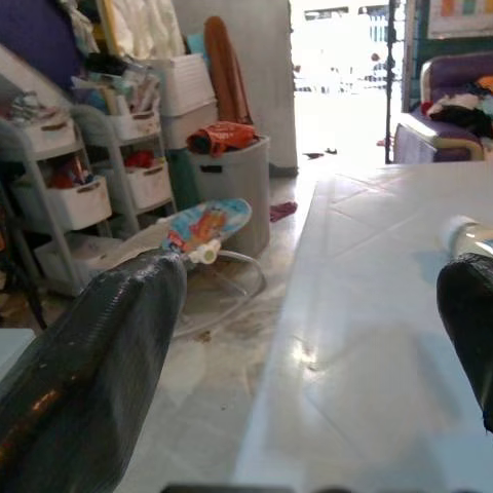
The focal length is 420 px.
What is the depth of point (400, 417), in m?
0.256
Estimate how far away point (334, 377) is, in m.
0.288
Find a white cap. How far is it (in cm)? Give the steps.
Location: (451, 228)
Opposite edges: (441, 243), (466, 216)
Size in pixels = sqrt((466 - 441)^2 + (243 - 216)^2) = 37 px
True size: about 3.6 cm
Distance = focal length * true size / size in pixels = 420 * 3.6 / 37 = 40.9 cm
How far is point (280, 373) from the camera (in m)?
0.295
